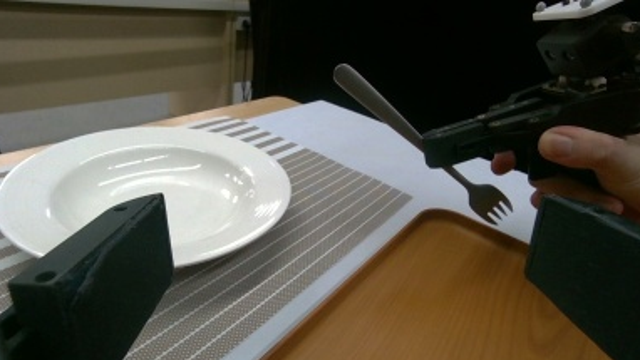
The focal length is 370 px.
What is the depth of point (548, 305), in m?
0.274
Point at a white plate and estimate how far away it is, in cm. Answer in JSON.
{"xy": [221, 183], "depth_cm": 34.6}
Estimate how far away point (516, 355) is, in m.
0.231
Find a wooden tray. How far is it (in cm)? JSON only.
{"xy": [436, 329], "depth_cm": 24.2}
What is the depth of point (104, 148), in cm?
33.2
